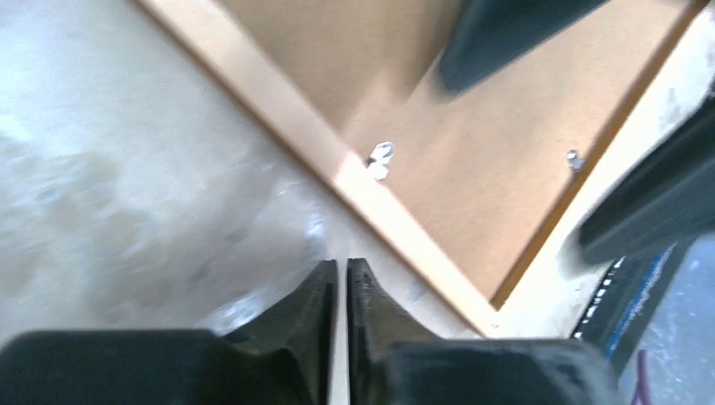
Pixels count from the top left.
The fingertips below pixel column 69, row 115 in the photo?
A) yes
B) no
A

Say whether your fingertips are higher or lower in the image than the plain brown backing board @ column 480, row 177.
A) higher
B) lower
B

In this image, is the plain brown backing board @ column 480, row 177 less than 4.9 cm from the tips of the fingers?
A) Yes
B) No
B

